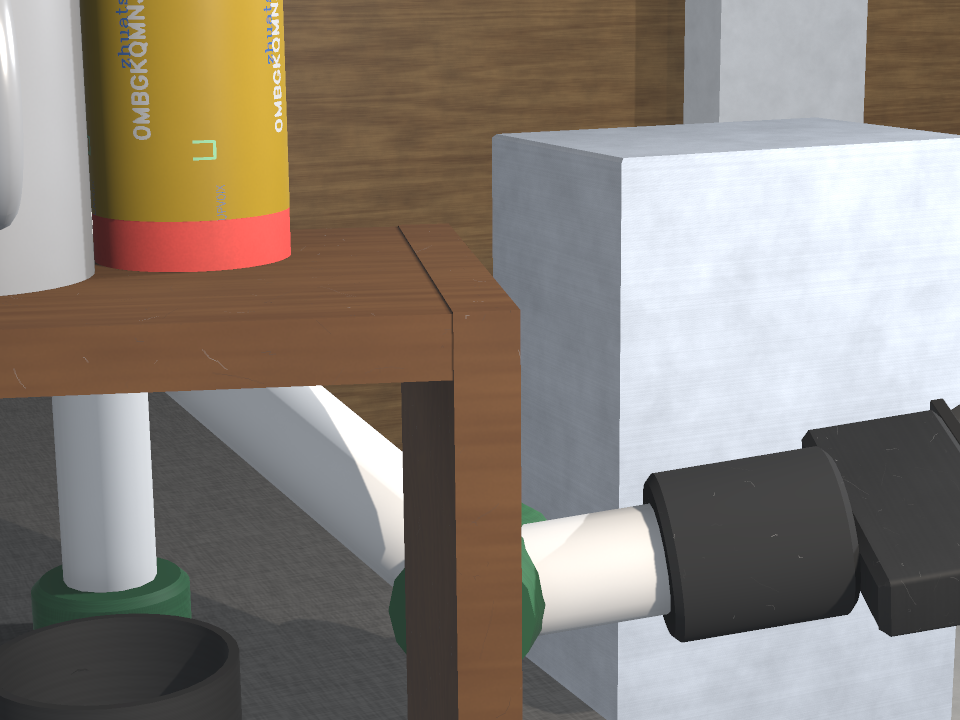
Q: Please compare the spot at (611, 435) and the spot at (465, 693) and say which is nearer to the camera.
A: The spot at (465, 693).
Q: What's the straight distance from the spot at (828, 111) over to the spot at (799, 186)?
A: 200 cm.
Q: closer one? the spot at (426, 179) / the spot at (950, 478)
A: The spot at (950, 478).
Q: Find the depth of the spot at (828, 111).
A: 363 cm.
